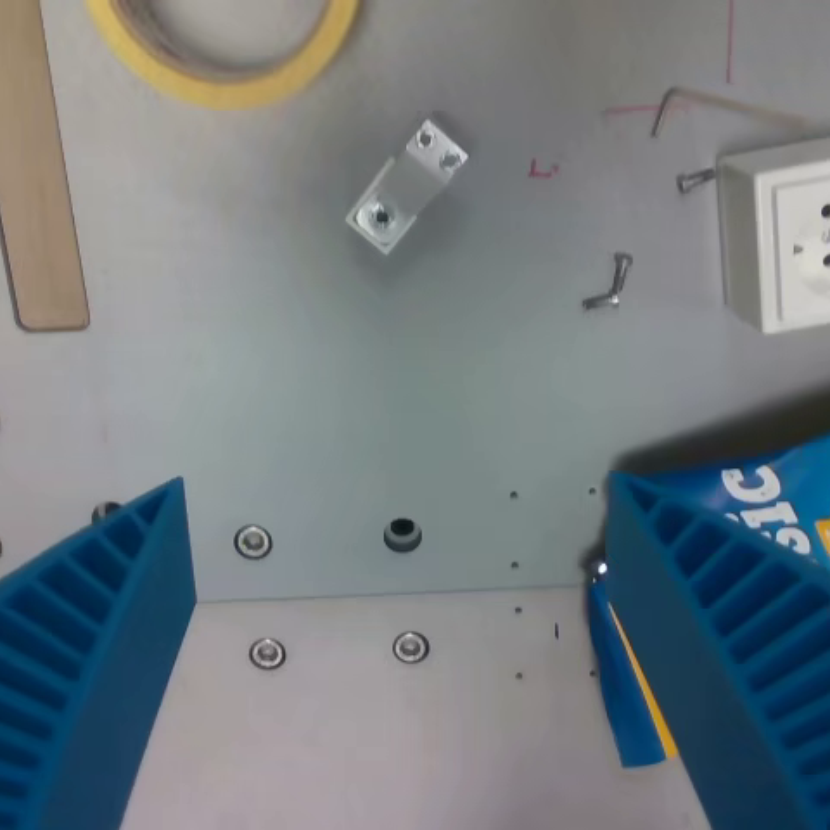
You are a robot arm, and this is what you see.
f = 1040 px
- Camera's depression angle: 70°
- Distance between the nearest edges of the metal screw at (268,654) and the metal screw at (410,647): 5.2 cm
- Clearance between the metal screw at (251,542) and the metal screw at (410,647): 7.7 cm
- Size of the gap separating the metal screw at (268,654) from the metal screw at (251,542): 4.4 cm
